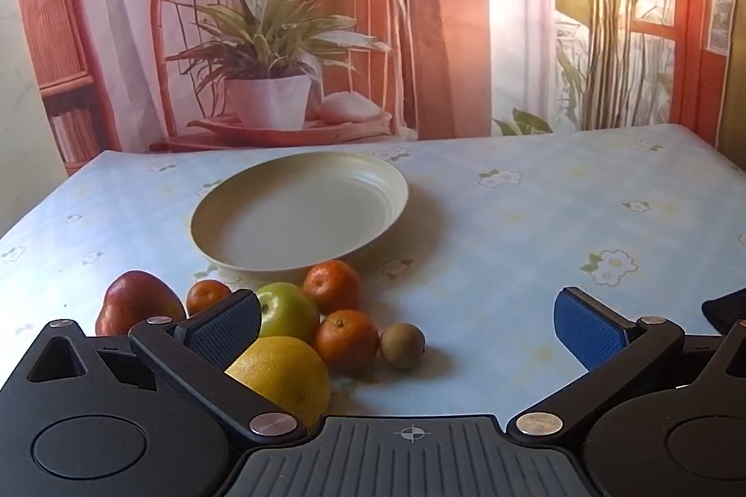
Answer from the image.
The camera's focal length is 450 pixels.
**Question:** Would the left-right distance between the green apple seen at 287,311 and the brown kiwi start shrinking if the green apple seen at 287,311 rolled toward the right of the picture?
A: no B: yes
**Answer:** B

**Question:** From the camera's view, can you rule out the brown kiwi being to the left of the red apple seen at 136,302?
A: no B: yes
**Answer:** B

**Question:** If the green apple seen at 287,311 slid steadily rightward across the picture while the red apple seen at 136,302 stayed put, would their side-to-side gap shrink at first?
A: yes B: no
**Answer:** B

